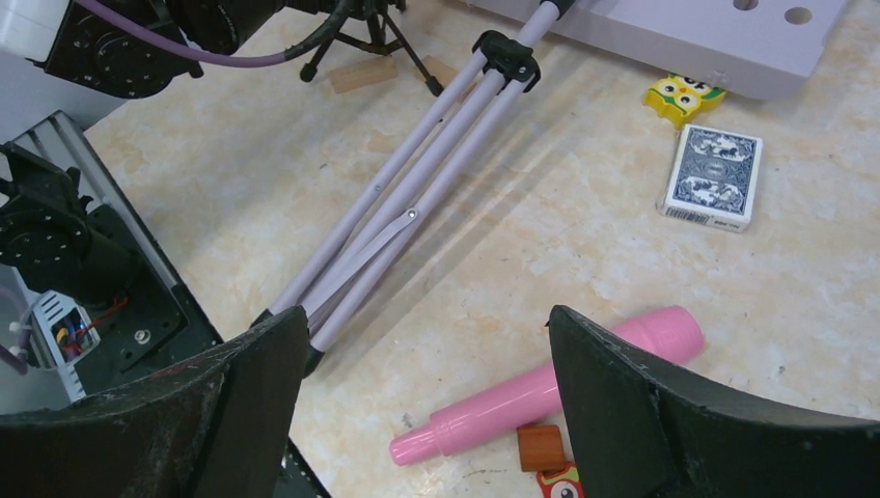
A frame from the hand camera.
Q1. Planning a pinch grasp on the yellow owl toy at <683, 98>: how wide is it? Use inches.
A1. 2.4

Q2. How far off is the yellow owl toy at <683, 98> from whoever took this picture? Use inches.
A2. 16.5

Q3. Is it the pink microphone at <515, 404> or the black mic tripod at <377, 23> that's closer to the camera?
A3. pink microphone

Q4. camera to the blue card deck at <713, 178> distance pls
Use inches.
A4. 14.9

